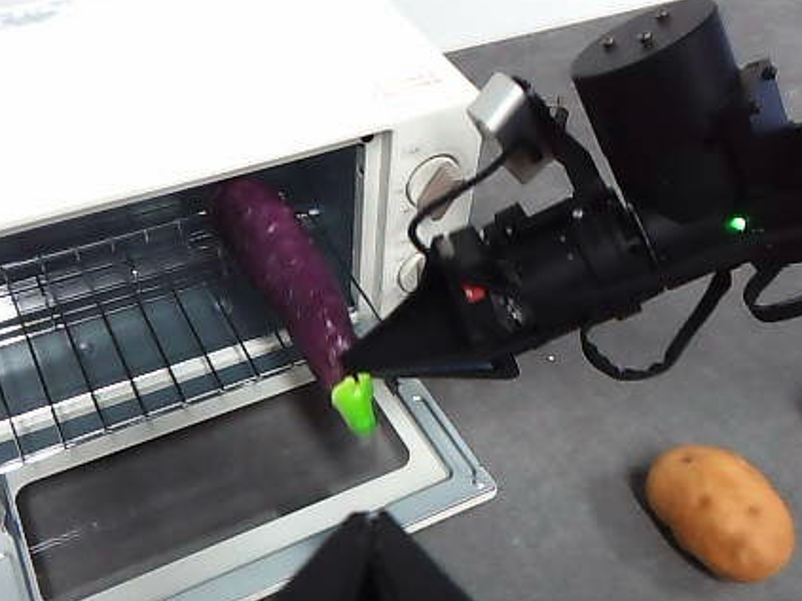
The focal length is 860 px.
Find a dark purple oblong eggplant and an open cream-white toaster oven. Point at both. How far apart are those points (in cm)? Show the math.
Dark purple oblong eggplant: pixel (287, 272), depth ≈ 50.8 cm
Open cream-white toaster oven: pixel (90, 103), depth ≈ 47.6 cm
Difference across the image ≈ 13.8 cm
Depth difference = 50.8 - 47.6 = 3.2 cm
Distance = √(difference across the image² + depth difference²) = √(13.8² + 3.2²) = 14.2 cm
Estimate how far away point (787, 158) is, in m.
0.352
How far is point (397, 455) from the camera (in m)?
0.579
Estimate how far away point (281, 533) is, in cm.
48.8
